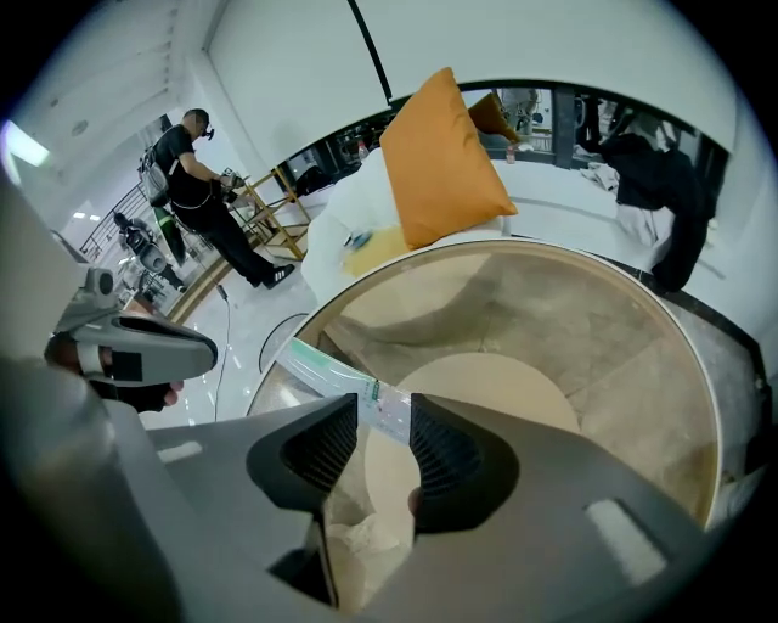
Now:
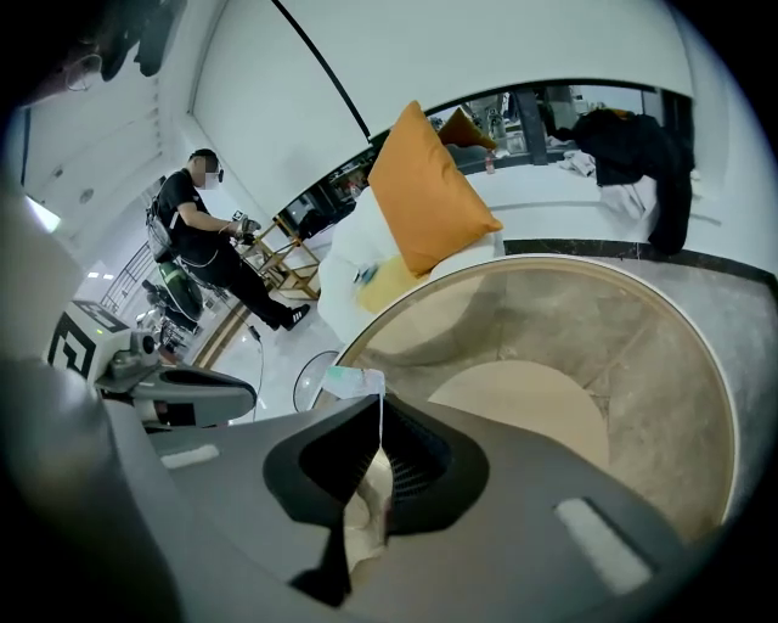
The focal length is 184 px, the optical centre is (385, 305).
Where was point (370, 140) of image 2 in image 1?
[390, 102]
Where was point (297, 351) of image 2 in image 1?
[273, 310]
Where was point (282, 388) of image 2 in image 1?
[252, 347]
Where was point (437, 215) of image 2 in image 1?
[448, 186]
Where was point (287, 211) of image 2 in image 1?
[287, 164]
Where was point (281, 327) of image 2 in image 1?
[261, 285]
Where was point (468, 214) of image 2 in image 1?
[483, 192]
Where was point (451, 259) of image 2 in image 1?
[454, 237]
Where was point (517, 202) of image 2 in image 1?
[531, 198]
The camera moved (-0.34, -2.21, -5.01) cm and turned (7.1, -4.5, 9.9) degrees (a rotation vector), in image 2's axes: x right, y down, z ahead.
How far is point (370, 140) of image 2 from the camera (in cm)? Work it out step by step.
In image 1: (390, 102)
Lens distortion: too large to triangulate
Depth ≈ 86.3 cm
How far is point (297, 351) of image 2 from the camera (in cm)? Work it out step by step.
In image 1: (273, 310)
Lens distortion: too large to triangulate
Depth ≈ 119.2 cm
